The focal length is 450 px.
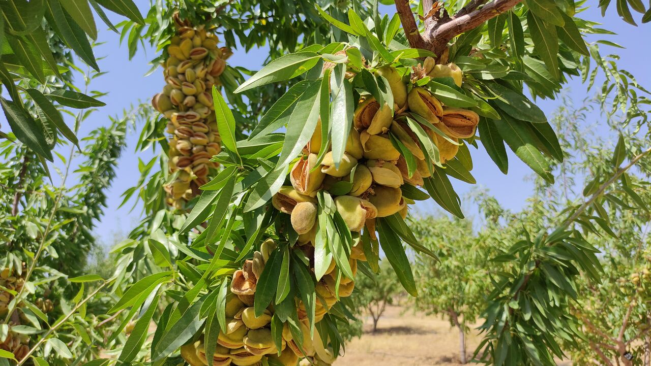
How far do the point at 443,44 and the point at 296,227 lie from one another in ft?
1.07

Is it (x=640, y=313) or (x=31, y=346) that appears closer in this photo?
(x=31, y=346)

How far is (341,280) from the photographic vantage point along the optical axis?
0.60 meters

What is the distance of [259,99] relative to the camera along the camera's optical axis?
1.63 metres

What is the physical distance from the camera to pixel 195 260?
0.93 metres

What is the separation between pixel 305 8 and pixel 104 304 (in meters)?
1.84

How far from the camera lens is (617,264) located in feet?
12.1

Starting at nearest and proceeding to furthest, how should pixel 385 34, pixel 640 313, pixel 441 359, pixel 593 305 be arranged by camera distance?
pixel 385 34
pixel 640 313
pixel 593 305
pixel 441 359

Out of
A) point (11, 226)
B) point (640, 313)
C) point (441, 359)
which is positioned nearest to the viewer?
point (11, 226)

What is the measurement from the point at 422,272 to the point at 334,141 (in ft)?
27.0

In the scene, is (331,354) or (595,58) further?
(595,58)

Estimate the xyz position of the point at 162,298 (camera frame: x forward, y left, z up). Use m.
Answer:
(2.58, 0.93, -0.66)

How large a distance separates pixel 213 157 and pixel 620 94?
1.58m

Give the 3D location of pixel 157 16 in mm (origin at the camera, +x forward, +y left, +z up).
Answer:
(1426, 531, 528)

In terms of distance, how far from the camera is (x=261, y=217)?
0.62 meters

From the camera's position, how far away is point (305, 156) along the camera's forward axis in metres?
0.59

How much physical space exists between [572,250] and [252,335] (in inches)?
43.5

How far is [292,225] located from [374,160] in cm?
14

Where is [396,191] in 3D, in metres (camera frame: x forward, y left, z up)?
(0.60, -0.10, -0.01)

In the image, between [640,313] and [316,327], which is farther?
[640,313]

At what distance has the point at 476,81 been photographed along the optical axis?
67 cm

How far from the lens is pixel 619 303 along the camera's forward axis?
12.0ft

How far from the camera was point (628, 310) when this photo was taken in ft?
9.95
